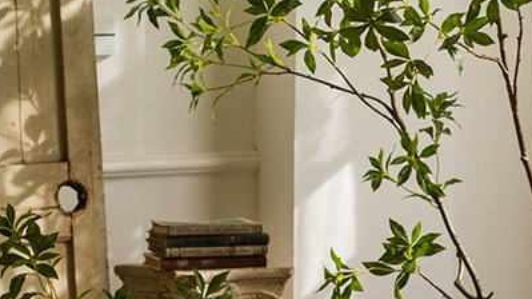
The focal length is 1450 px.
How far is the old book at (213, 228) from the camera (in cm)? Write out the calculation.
Endpoints: (150, 228), (261, 225)
Actual span ≈ 24.2 cm
Span in pixels = sqrt((261 - 150)^2 + (228 - 225)^2) = 111 px
Distance = focal length * actual span / span in pixels = 1450 * 24.2 / 111 = 316.1 cm
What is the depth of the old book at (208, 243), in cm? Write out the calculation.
Endpoints: (148, 245), (267, 244)
Actual span ≈ 26.0 cm
Span in pixels = sqrt((267 - 148)^2 + (245 - 244)^2) = 119 px
Distance = focal length * actual span / span in pixels = 1450 * 26.0 / 119 = 316.8 cm
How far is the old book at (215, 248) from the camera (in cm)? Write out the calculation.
Endpoints: (148, 247), (267, 245)
Actual span ≈ 25.8 cm
Span in pixels = sqrt((267 - 148)^2 + (247 - 245)^2) = 119 px
Distance = focal length * actual span / span in pixels = 1450 * 25.8 / 119 = 314.4 cm
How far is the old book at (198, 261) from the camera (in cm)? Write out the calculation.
Endpoints: (144, 261), (267, 262)
Actual span ≈ 26.6 cm
Span in pixels = sqrt((267 - 144)^2 + (262 - 261)^2) = 123 px
Distance = focal length * actual span / span in pixels = 1450 * 26.6 / 123 = 313.6 cm
